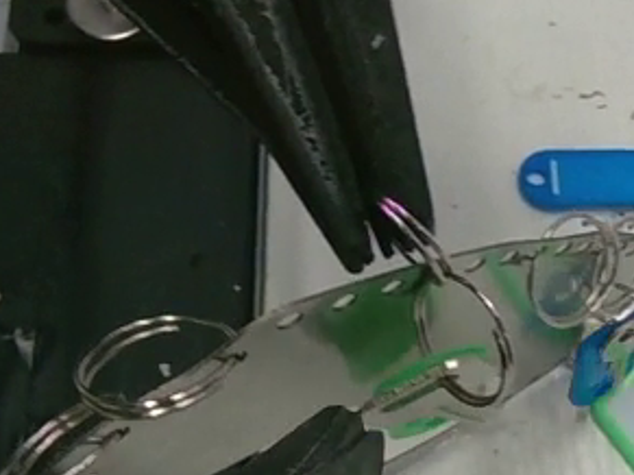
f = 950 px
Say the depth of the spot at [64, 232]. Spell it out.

thirty-two centimetres

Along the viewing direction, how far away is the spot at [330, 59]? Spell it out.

fourteen centimetres

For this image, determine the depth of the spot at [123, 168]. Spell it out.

thirty-two centimetres

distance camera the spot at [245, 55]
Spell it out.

thirteen centimetres

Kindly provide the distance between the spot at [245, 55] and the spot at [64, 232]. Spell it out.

nineteen centimetres

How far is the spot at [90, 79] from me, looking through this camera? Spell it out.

thirty-four centimetres

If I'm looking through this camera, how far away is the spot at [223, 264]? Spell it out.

thirty-one centimetres

